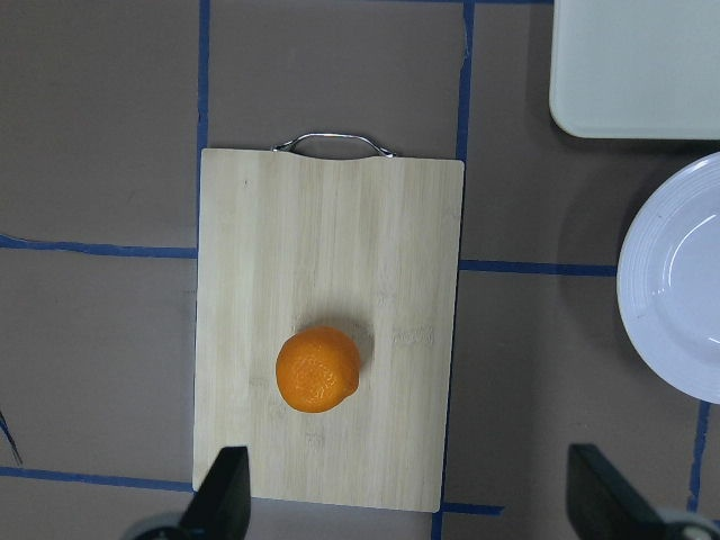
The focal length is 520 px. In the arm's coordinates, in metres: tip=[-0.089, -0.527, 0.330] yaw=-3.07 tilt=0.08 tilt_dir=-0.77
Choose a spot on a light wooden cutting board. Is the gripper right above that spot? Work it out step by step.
Light wooden cutting board: pixel (343, 244)
Going straight down, the gripper lands at: (399, 315)
Error right in the picture ~ -0.049 m
Error up in the picture ~ 0.067 m
Picture right, in the arm's axes = (cos(yaw), sin(yaw)) = (cos(-3.07), sin(-3.07)) = (-0.997, -0.072)
Picture up, in the arm's axes = (-sin(yaw), cos(yaw)) = (0.072, -0.997)
Move = error right * picture right + error up * picture up = -0.049 * (-0.997, -0.072) + 0.067 * (0.072, -0.997) = (0.054, -0.063) m
Goal = tip + move = (-0.089, -0.527) + (0.054, -0.063) = (-0.035, -0.590) m
Length of the move = sqrt(0.054**2 + (-0.063)**2) = 0.083 m
Lined up (within 0.02 m)? 0.083 >= 0.02, so no
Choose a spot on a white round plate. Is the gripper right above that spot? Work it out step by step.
White round plate: pixel (668, 269)
Going straight down, the gripper lands at: (399, 315)
Error right in the picture ~ 0.239 m
Error up in the picture ~ 0.039 m
Picture right, in the arm's axes = (cos(yaw), sin(yaw)) = (cos(-3.07), sin(-3.07)) = (-0.997, -0.072)
Picture up, in the arm's axes = (-sin(yaw), cos(yaw)) = (0.072, -0.997)
Move = error right * picture right + error up * picture up = 0.239 * (-0.997, -0.072) + 0.039 * (0.072, -0.997) = (-0.235, -0.056) m
Goal = tip + move = (-0.089, -0.527) + (-0.235, -0.056) = (-0.324, -0.583) m
Length of the move = sqrt((-0.235)**2 + (-0.056)**2) = 0.242 m
Lined up (within 0.02 m)? 0.242 >= 0.02, so no
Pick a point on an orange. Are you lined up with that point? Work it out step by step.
Orange: pixel (318, 360)
Going straight down, the gripper lands at: (399, 315)
Error right in the picture ~ -0.065 m
Error up in the picture ~ -0.026 m
Picture right, in the arm's axes = (cos(yaw), sin(yaw)) = (cos(-3.07), sin(-3.07)) = (-0.997, -0.072)
Picture up, in the arm's axes = (-sin(yaw), cos(yaw)) = (0.072, -0.997)
Move = error right * picture right + error up * picture up = -0.065 * (-0.997, -0.072) + (-0.026) * (0.072, -0.997) = (0.063, 0.031) m
Goal = tip + move = (-0.089, -0.527) + (0.063, 0.031) = (-0.026, -0.496) m
Length of the move = sqrt(0.063**2 + 0.031**2) = 0.070 m
Lined up (within 0.02 m)? 0.070 >= 0.02, so no
